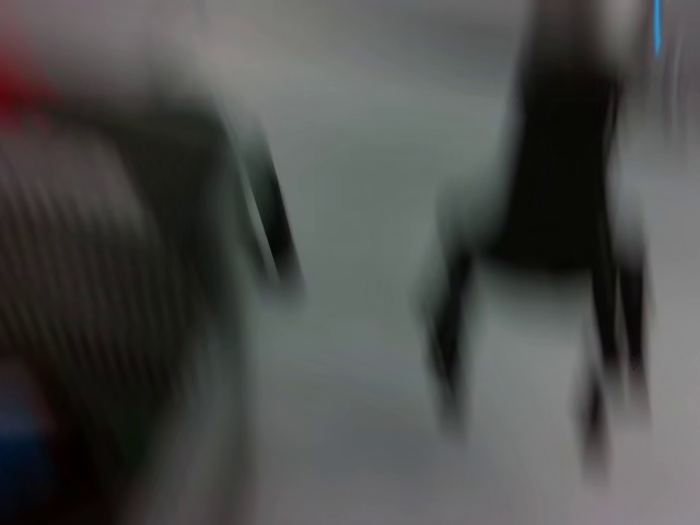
How far off is the spot at (251,98) from whoever took this picture? -> About 65.6 centimetres
How far off is the spot at (434,467) from whoever took this picture? -> About 40.7 centimetres
How far off is the spot at (229,238) from whoever took this picture? -> About 25.0 centimetres
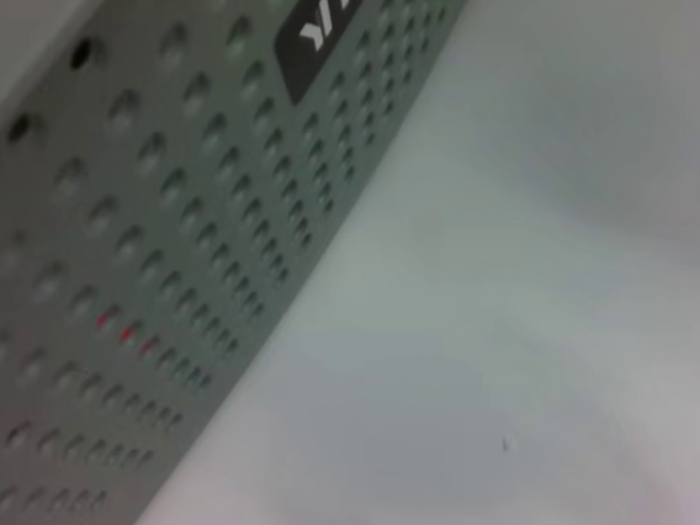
How far off is the spot at (642,371) from whoever took this picture? -> About 20.8 centimetres
How far off is the spot at (80,202) from whoever took this picture? -> About 9.3 centimetres
How far off is the spot at (332,408) from whoever took this picture? -> About 20.7 centimetres
